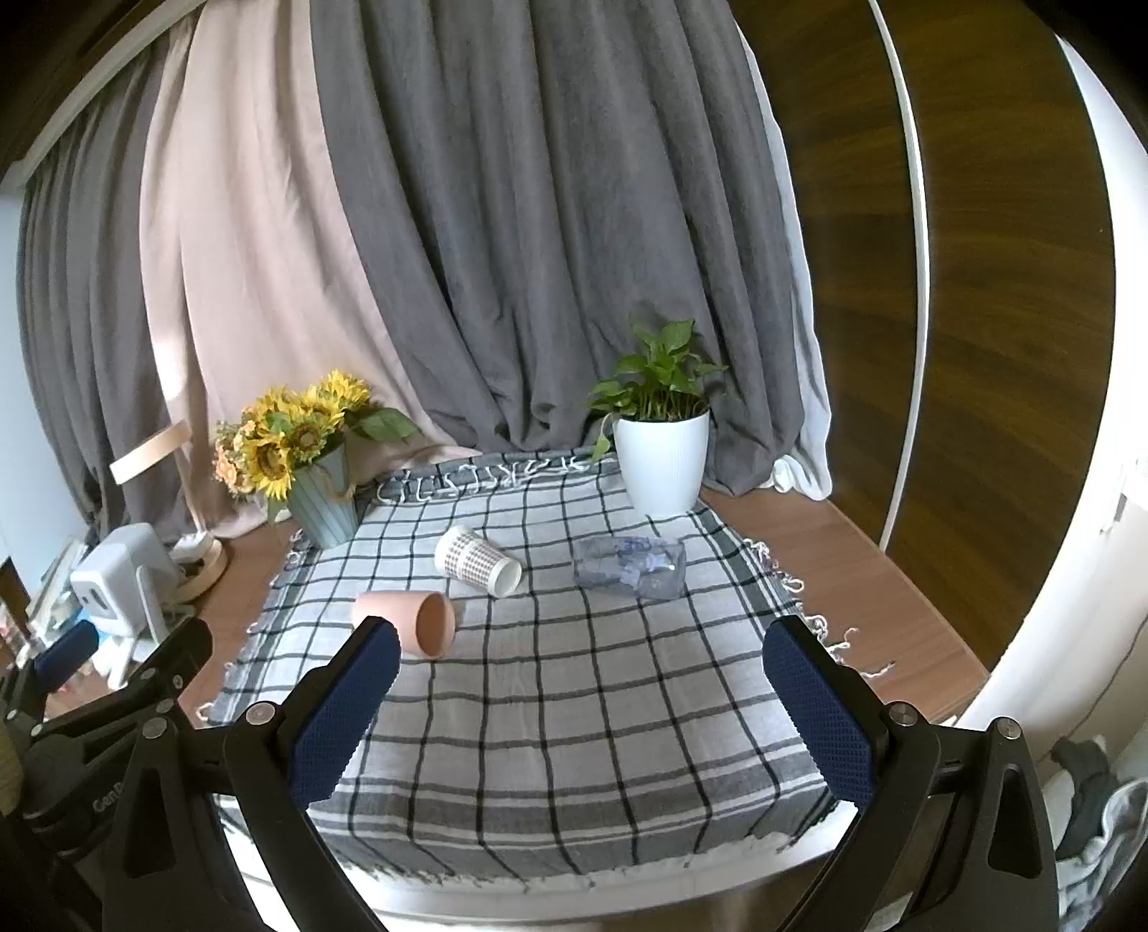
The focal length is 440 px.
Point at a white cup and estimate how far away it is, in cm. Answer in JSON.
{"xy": [468, 558], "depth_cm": 51.6}
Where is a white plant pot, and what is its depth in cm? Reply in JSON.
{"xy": [664, 457], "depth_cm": 58.7}
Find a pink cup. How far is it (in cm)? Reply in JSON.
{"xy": [420, 616], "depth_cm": 44.7}
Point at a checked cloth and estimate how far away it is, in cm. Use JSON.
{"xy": [583, 729], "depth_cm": 35.4}
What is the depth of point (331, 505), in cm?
63.2
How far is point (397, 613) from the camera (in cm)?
42.2
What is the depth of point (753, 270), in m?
0.523
